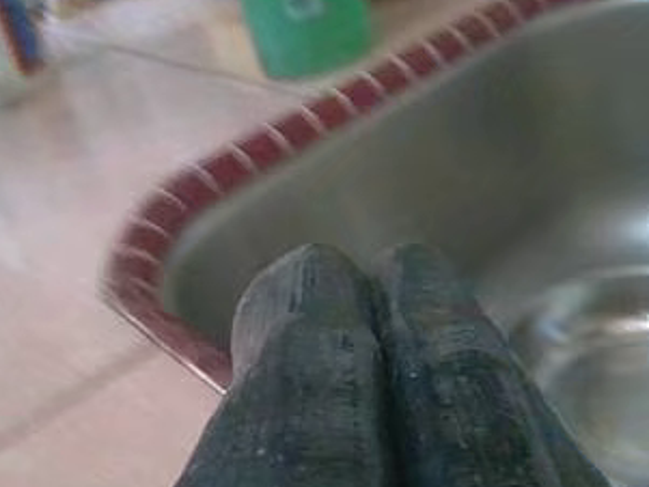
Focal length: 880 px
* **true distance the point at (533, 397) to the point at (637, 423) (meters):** 0.352
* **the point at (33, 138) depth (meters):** 0.450
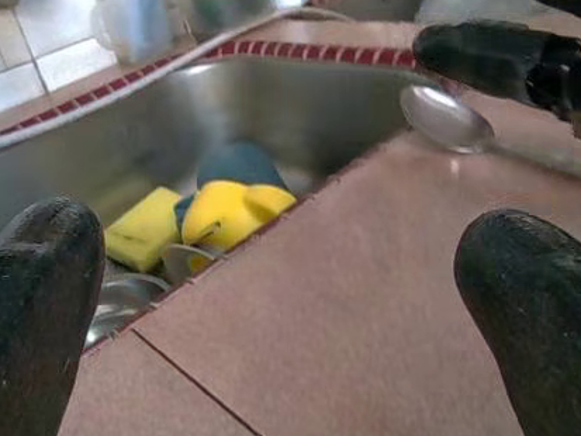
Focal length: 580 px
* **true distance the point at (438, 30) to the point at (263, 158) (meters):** 0.340
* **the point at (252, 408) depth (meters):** 0.180
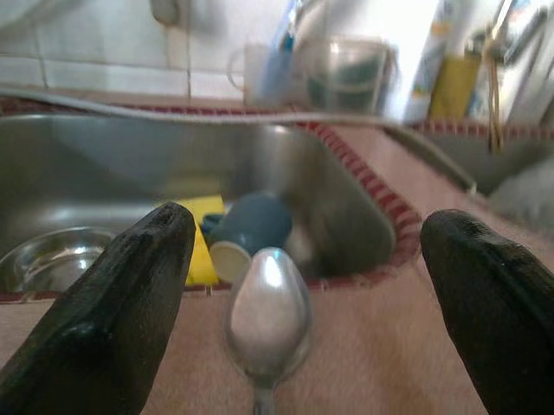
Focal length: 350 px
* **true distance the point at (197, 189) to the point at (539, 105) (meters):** 0.556
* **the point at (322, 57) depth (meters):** 0.423
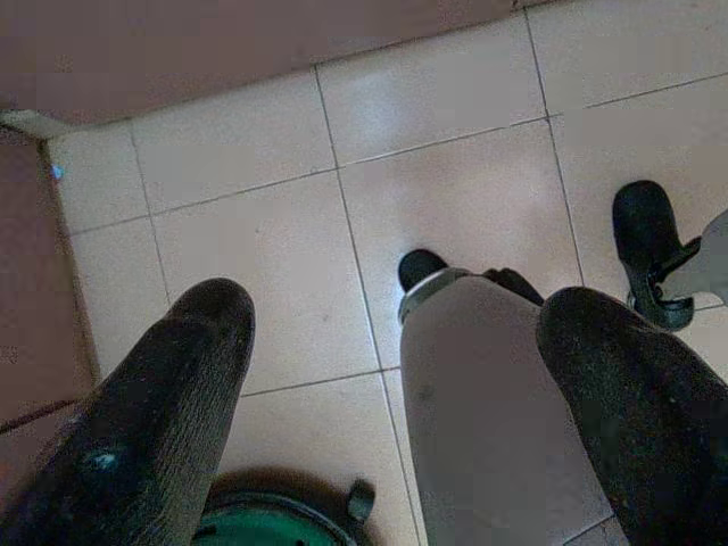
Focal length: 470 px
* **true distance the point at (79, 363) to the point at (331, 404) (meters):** 0.352
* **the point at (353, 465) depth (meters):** 0.654
